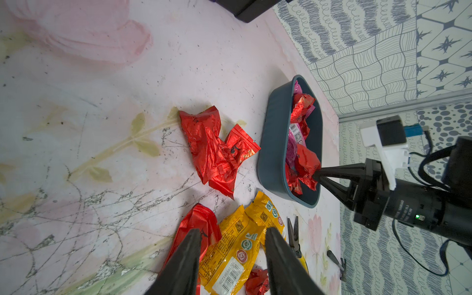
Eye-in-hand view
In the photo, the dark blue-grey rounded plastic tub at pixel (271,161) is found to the right of the gripper.
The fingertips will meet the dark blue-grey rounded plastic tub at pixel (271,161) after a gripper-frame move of 0.067 m to the right, 0.069 m down and 0.184 m forward.
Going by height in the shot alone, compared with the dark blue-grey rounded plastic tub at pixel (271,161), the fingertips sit lower.
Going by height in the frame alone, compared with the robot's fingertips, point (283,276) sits lower.
